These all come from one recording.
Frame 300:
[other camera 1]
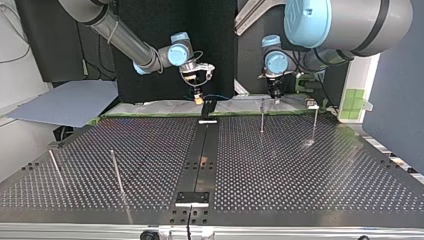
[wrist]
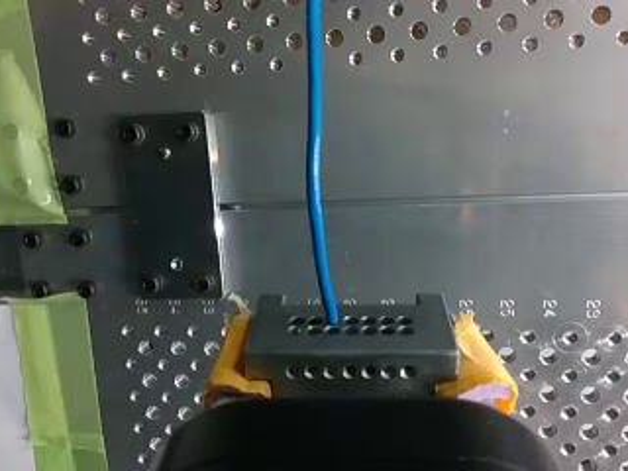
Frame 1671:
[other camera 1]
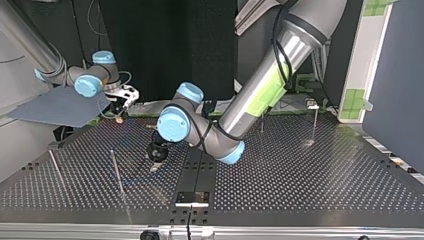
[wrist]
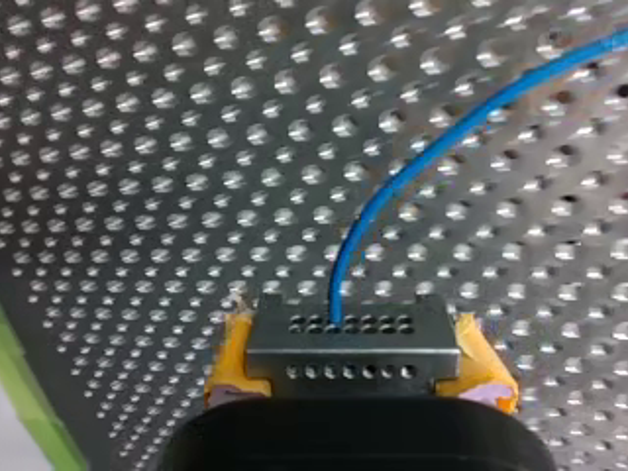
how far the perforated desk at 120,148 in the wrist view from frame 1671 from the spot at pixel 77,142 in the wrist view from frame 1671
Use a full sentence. The segment joining the perforated desk at 120,148 in the wrist view from frame 1671 and the spot at pixel 77,142 in the wrist view from frame 1671 has a length of 2.4 cm.
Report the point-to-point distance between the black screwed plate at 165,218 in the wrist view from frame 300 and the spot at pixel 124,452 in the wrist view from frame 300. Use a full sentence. In the real scene, the black screwed plate at 165,218 in the wrist view from frame 300 and the spot at pixel 124,452 in the wrist view from frame 300 are separated by 14.8 cm, point to point.
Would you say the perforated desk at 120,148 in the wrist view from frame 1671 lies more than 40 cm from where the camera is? Nope.
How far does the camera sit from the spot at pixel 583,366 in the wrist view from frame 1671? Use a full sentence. From where the picture was taken, the spot at pixel 583,366 in the wrist view from frame 1671 is about 25.6 cm away.
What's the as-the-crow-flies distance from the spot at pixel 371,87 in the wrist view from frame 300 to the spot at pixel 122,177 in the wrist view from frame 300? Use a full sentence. The direct distance between the spot at pixel 371,87 in the wrist view from frame 300 and the spot at pixel 122,177 in the wrist view from frame 300 works out to 14.3 cm.
